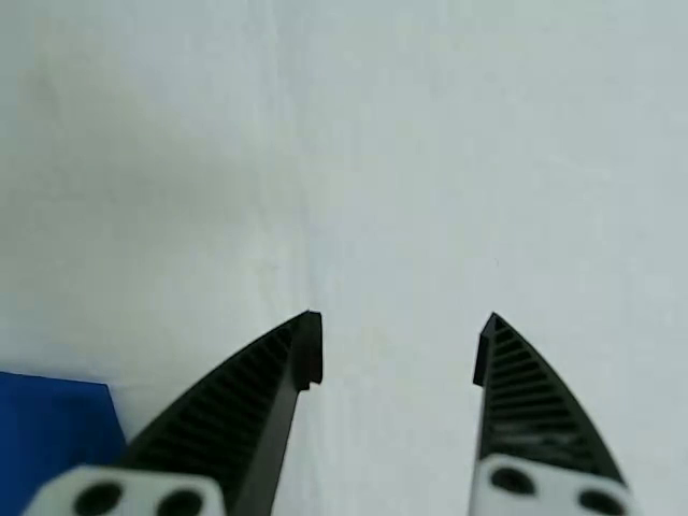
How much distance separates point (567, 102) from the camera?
0.208 m

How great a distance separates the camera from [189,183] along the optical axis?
229mm

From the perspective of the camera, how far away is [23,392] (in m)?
0.239

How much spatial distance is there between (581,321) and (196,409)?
18.5 cm

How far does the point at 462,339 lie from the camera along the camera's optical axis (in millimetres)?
226

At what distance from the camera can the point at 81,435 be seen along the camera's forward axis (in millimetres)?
243

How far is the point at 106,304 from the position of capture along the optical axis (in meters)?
0.241

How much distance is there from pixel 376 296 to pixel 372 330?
1.7cm

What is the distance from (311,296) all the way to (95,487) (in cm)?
15.9

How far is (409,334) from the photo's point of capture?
228 millimetres

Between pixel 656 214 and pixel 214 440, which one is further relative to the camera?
pixel 656 214

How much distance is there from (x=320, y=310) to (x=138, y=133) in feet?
0.390

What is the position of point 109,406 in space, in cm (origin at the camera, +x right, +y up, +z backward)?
(-11.7, -7.4, -24.4)

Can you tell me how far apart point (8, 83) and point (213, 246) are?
12.5 cm

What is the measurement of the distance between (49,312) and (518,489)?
0.798 feet

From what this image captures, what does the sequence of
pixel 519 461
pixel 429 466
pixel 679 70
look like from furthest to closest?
pixel 429 466
pixel 679 70
pixel 519 461

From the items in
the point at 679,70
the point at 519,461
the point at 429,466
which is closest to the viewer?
the point at 519,461

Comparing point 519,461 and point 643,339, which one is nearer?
point 519,461

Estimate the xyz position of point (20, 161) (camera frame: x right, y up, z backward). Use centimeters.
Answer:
(-15.6, 4.7, -23.6)

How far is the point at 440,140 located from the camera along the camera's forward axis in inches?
8.48

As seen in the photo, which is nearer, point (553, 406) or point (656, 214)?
point (553, 406)

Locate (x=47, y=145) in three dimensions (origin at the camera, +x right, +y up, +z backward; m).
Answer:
(-0.141, 0.054, -0.233)

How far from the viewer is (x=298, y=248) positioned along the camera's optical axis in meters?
0.228
